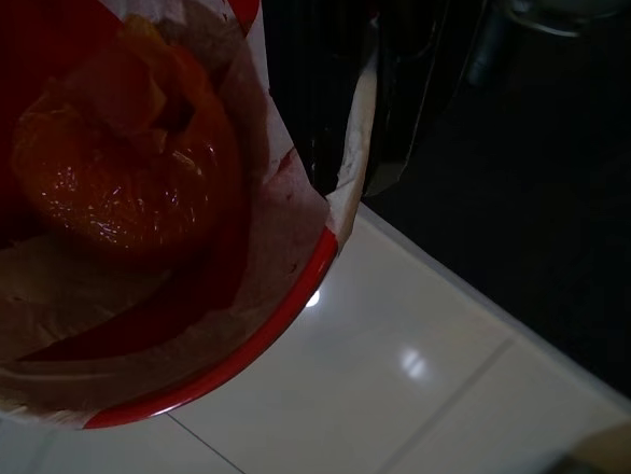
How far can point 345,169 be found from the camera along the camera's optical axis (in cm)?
7.6

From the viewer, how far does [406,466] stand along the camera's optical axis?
2.591 ft

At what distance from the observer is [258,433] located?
0.83 metres

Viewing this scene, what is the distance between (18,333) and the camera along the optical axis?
167 mm

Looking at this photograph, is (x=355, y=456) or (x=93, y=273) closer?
(x=93, y=273)

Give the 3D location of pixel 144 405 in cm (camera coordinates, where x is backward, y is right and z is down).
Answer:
(-11.7, -4.7, 4.7)

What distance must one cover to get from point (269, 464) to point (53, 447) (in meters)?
0.49

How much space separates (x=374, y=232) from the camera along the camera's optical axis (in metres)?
0.70

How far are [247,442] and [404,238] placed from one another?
0.51m

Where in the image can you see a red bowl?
(198, 302)

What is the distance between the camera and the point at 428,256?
0.69 metres

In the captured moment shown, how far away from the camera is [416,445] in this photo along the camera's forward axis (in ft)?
2.55

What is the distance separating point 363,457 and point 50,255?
76.3 centimetres

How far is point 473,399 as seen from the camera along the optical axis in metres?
0.73

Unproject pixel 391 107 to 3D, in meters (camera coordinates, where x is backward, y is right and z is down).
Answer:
(-0.069, 0.012, -0.021)

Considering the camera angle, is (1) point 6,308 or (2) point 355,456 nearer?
(1) point 6,308

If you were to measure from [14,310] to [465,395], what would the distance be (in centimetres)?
72.2
